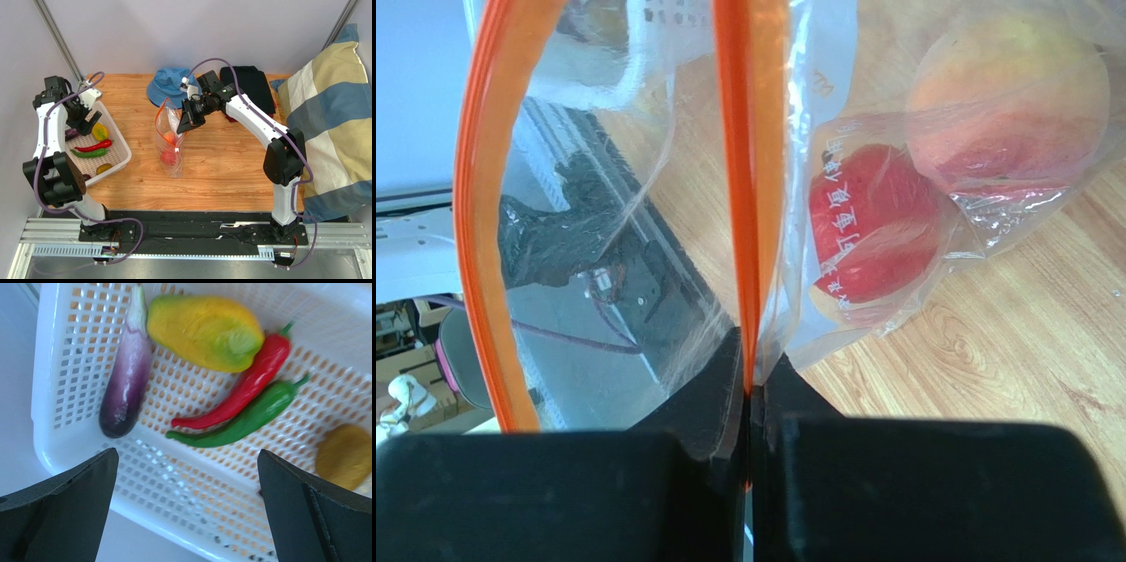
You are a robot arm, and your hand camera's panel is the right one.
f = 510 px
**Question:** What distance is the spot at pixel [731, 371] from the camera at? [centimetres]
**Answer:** 10.8 cm

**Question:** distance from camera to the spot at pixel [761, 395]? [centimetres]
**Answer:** 9.6 cm

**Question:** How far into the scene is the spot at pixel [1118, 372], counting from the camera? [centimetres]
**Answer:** 24.4 cm

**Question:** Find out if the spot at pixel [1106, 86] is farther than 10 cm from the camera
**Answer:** yes

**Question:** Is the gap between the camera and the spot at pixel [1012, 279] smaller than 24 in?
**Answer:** yes

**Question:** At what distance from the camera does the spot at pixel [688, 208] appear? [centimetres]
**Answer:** 45.1 cm

